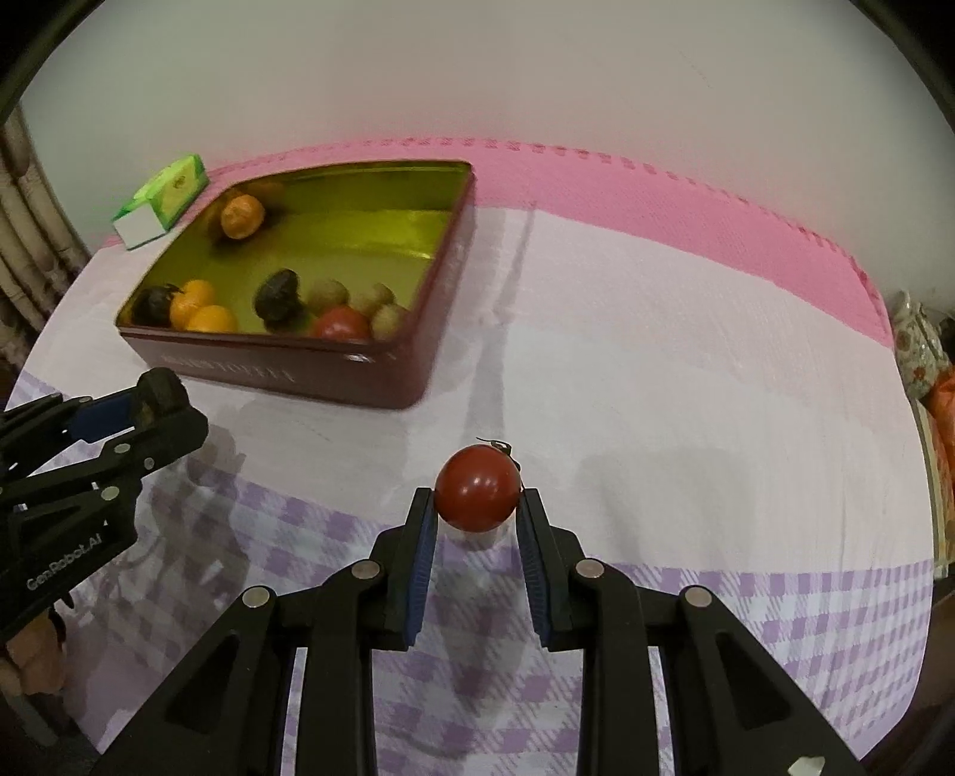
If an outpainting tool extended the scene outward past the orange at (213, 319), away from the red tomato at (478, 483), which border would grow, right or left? Left
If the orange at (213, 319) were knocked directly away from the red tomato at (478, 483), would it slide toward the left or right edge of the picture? Left
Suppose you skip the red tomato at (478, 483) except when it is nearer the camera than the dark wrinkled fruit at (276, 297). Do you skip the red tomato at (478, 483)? No
